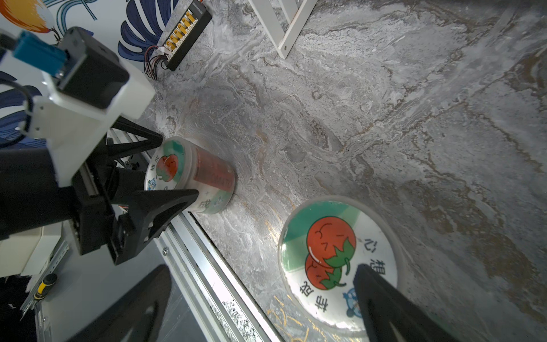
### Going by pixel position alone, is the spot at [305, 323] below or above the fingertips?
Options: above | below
below

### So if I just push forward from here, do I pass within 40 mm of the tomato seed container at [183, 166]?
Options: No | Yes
No

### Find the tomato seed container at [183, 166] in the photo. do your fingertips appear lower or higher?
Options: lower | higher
lower

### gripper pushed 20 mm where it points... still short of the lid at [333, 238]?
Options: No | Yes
Yes

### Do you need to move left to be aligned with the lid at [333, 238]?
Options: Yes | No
No

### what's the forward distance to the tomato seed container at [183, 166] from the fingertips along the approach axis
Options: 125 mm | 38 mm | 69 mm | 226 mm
125 mm

